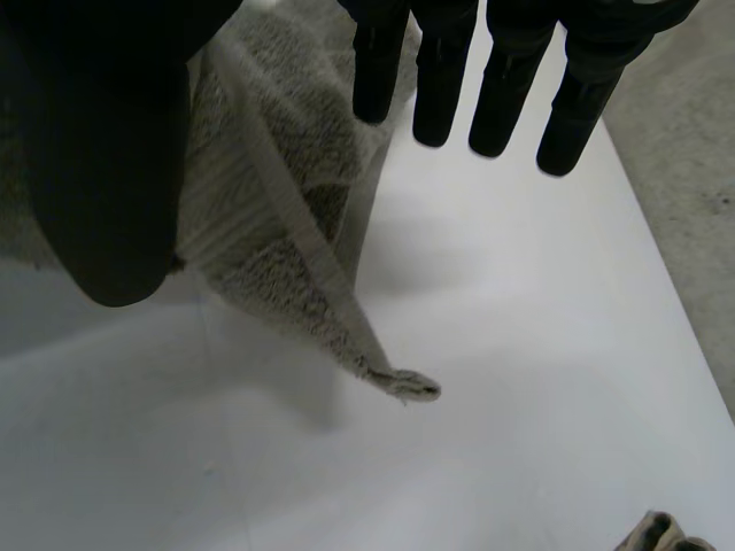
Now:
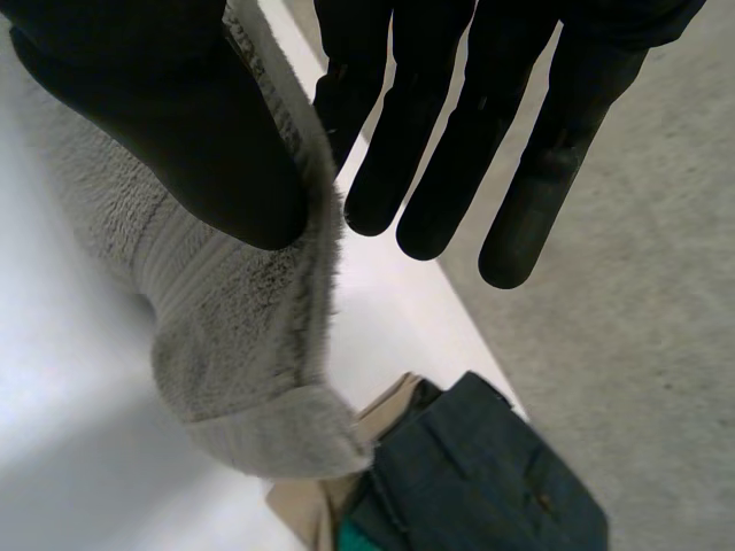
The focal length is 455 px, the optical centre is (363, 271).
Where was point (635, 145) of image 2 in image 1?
out of view
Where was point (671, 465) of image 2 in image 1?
out of view
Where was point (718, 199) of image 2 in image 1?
out of view
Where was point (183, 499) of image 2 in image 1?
out of view
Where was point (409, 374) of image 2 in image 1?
[668, 518]
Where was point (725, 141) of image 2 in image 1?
out of view
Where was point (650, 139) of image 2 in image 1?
out of view
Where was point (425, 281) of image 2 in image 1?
[674, 349]
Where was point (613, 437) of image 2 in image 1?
out of view
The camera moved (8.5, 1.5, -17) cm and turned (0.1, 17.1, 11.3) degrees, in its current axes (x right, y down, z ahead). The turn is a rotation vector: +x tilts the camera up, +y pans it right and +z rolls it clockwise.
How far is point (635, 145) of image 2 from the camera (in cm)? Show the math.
Match in image 1: out of view, so can't triangulate
Estimated depth: about 58.3 cm
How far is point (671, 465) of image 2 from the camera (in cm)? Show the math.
Match in image 1: out of view, so can't triangulate
Estimated depth: about 63.7 cm
